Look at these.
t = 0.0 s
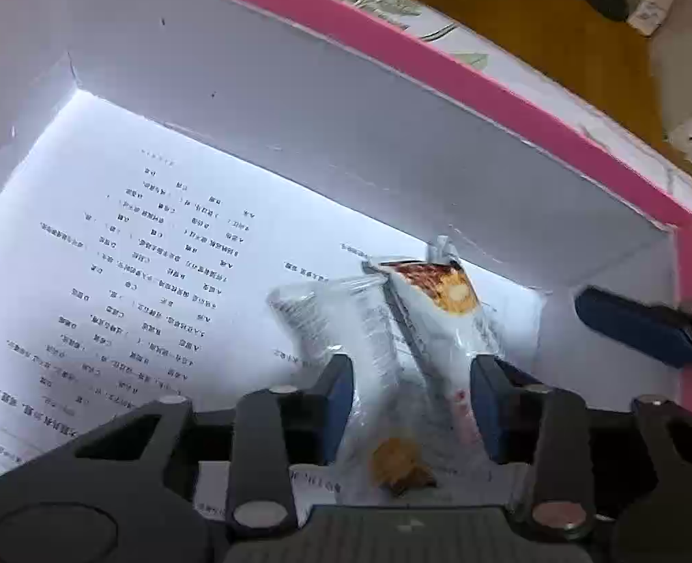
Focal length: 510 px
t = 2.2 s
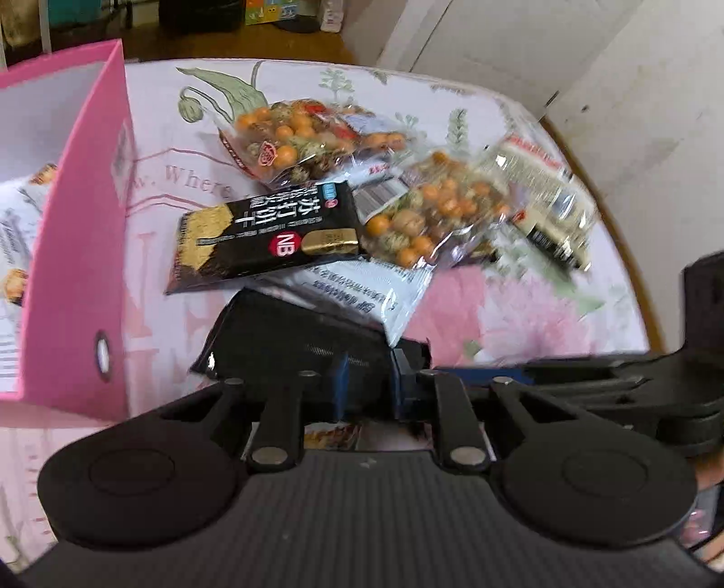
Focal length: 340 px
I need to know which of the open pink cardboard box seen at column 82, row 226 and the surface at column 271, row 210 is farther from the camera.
the surface at column 271, row 210
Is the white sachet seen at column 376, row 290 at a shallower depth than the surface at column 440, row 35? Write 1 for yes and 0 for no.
1
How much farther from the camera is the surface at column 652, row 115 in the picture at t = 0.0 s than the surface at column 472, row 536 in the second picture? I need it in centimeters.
110.6cm
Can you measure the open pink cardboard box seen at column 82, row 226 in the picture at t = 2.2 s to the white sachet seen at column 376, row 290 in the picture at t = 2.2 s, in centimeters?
roughly 15.4cm
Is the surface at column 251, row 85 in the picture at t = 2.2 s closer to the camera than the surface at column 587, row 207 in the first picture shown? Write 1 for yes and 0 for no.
0
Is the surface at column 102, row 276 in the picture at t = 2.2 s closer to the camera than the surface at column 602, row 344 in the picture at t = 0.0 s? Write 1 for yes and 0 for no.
1
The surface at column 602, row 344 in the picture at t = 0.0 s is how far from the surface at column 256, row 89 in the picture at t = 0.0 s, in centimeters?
roughly 18.0cm
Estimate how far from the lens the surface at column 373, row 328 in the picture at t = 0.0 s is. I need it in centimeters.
roughly 21.8cm
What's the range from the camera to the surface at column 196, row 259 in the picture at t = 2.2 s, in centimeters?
roughly 17.8cm
